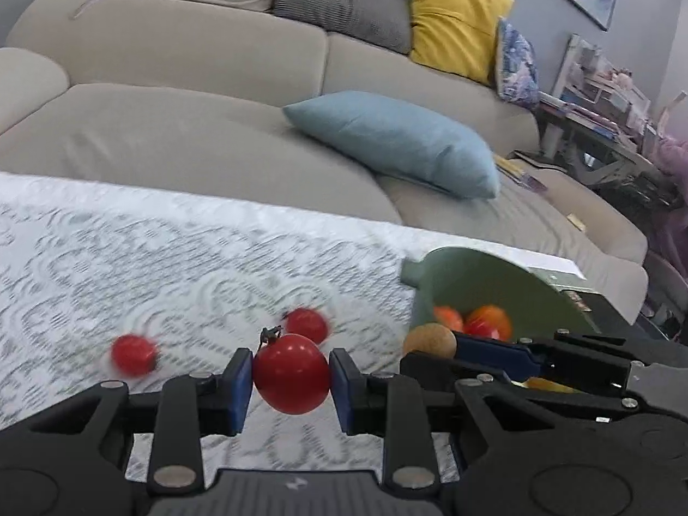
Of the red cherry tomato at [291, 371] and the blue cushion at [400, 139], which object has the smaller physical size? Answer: red cherry tomato
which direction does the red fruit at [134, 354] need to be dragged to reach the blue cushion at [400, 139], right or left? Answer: right
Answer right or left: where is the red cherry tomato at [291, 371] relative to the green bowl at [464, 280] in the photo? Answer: left
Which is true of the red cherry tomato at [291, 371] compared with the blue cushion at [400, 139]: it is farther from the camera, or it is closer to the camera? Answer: closer
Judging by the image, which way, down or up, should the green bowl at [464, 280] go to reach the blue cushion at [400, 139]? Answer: up
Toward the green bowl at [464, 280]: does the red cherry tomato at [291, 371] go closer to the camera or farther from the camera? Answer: farther
